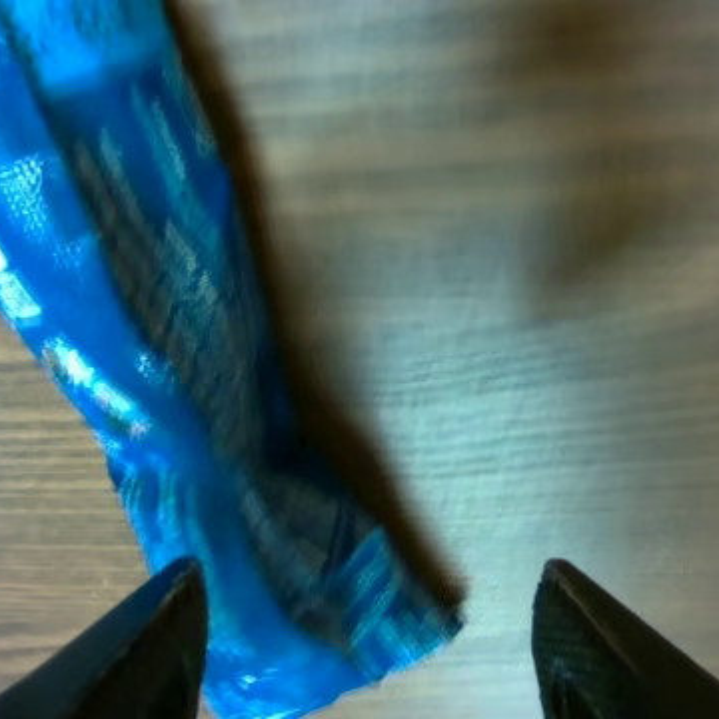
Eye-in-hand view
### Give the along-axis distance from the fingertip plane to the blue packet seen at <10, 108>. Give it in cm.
approx. 1.9 cm

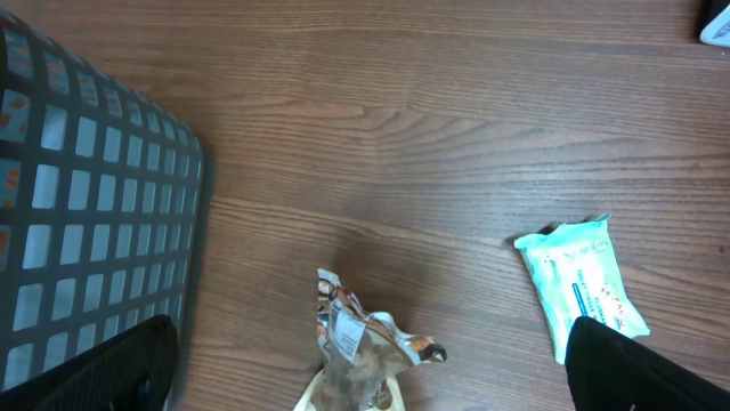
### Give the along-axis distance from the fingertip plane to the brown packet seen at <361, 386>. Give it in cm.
approx. 14.3 cm

